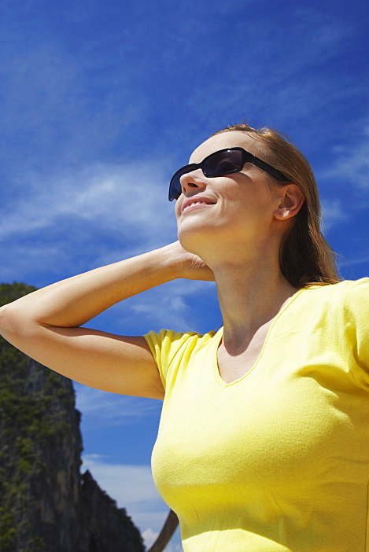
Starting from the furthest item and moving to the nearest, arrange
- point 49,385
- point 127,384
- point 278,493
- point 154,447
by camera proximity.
point 49,385 > point 127,384 > point 154,447 > point 278,493

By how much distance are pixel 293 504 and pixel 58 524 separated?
48.0m

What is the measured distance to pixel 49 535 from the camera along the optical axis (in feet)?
142

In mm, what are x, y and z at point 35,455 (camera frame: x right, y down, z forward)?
(-11070, 13314, 44405)

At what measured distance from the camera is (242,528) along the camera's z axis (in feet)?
2.77

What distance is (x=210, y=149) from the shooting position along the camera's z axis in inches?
46.9

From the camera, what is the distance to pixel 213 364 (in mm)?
1061

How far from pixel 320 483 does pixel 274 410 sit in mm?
114

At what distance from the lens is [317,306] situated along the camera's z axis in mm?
956

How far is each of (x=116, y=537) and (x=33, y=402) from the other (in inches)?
800

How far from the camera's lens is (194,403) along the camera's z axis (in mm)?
995

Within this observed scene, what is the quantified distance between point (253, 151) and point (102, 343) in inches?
19.3

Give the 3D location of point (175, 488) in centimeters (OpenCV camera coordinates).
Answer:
(-1, 33, 93)

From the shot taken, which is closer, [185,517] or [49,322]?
[185,517]

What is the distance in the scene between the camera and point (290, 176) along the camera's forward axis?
1.17 m

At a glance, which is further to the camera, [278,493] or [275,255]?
[275,255]

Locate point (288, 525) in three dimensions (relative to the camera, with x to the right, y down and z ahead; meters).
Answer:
(0.14, 0.34, 0.82)

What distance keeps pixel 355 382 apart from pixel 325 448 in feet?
0.34

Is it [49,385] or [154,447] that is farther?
[49,385]

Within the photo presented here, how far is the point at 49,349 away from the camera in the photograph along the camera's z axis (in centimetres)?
126

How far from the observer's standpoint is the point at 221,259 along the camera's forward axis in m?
1.11

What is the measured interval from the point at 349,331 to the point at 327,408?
0.38ft

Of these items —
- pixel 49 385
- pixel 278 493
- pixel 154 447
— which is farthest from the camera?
pixel 49 385
